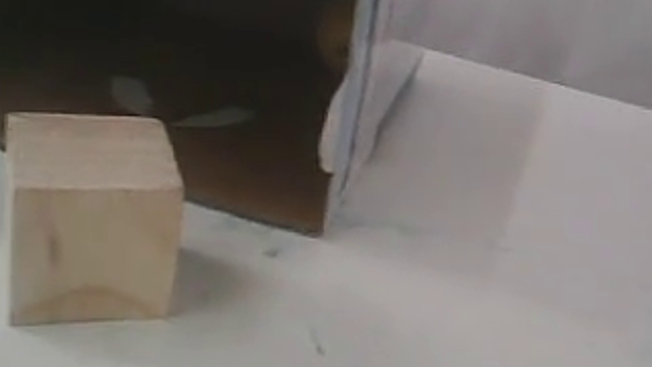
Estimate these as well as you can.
Determine whether the cube is narrower than 4.6 cm.
(a) Yes
(b) No

(b) No

